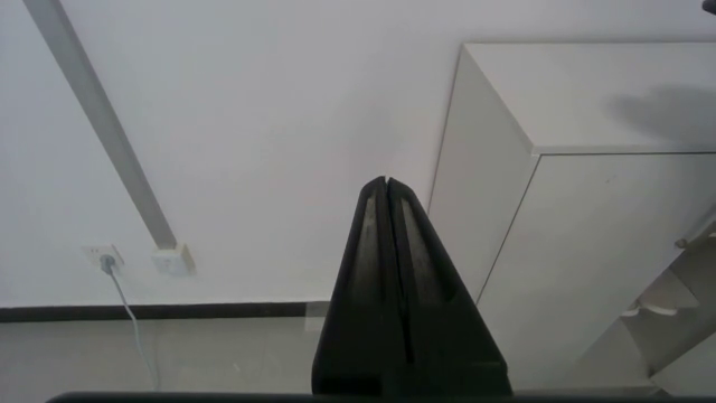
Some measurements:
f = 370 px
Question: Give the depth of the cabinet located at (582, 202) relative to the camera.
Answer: 33.4 centimetres

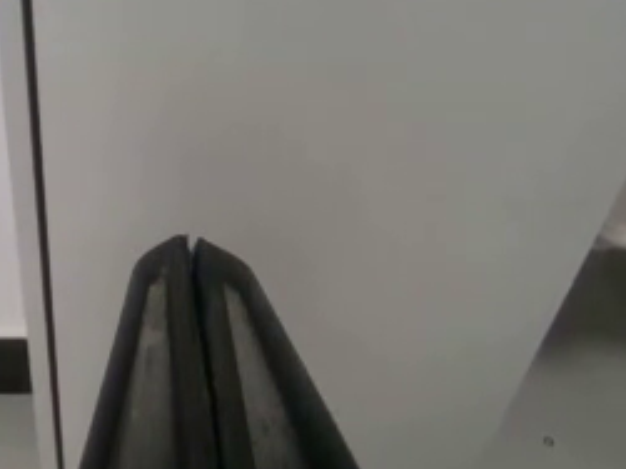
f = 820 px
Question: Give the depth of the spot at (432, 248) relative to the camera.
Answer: 33.3 centimetres

